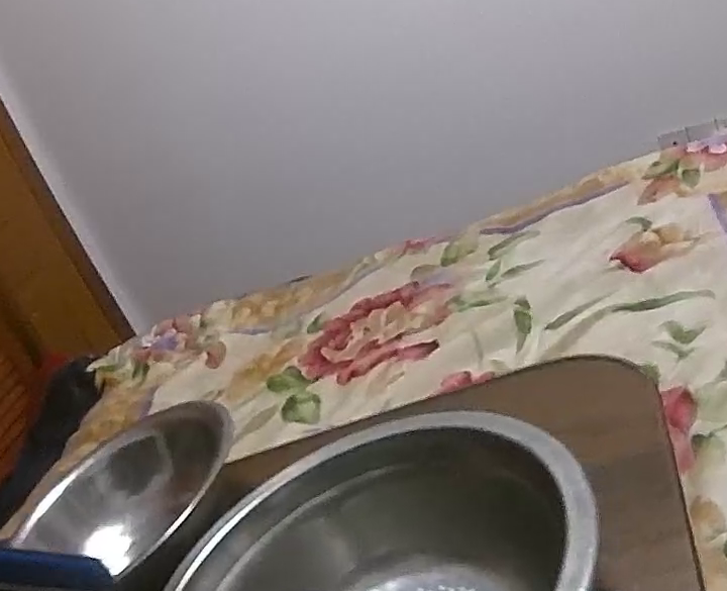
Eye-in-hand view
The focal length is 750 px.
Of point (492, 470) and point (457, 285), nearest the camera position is point (492, 470).
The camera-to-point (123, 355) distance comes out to 1.50 meters.
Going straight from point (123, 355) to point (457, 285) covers 0.73 meters.
